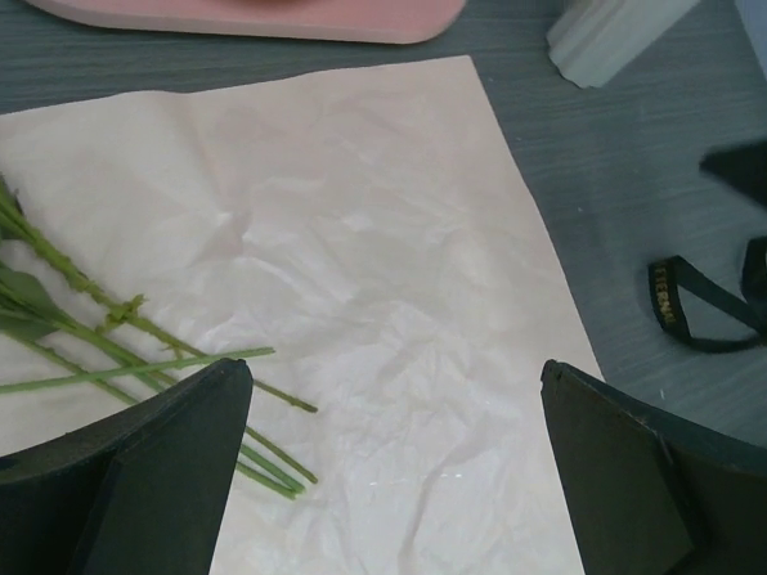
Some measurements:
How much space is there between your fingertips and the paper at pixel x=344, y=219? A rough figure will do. ~273 mm
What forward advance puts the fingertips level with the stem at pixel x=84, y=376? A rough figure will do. ~89 mm
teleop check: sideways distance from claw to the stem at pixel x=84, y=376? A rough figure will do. left: 198 mm
